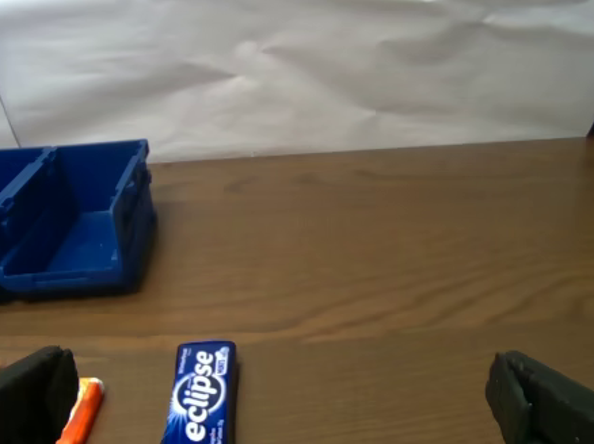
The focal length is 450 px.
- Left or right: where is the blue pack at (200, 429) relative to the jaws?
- That's left.
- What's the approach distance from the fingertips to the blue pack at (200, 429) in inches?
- Close to 3.4 inches.
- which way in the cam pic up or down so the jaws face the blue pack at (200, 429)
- Needs to go down.
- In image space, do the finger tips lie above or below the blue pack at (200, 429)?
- The finger tips appear above the blue pack at (200, 429) in the image.
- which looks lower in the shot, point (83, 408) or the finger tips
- In the shot, point (83, 408) appears lower than the finger tips.
